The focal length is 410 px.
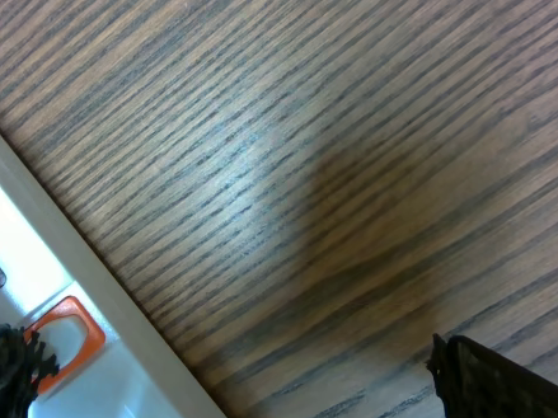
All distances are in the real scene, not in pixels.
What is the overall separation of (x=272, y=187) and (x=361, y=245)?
0.030 m

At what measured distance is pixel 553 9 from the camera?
0.111 m

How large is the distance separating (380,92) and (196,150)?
0.054 meters

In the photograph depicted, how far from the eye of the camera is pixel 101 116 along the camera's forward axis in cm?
12.1

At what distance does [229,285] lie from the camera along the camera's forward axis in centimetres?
12.0

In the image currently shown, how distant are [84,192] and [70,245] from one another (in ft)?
0.060

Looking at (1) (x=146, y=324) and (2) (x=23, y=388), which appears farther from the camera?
(1) (x=146, y=324)

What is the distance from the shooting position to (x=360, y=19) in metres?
0.114

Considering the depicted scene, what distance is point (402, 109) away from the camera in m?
0.114

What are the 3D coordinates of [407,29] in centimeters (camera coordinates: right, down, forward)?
(3.4, -4.8, 11.3)

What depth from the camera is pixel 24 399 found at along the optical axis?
0.085 m

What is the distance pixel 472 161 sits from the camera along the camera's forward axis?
114 millimetres

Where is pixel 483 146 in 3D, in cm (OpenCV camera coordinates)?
(5.4, -1.7, 11.4)

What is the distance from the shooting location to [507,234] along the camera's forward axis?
0.115m

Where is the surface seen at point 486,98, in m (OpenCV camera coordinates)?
(0.054, -0.029, 0.113)

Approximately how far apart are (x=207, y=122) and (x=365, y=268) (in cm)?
6.1

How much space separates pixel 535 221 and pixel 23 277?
135mm

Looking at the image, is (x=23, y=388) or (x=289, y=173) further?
(x=289, y=173)

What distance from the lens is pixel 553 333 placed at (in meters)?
0.115

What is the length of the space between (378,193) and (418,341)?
1.66 inches

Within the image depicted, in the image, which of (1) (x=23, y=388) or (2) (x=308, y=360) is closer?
(1) (x=23, y=388)
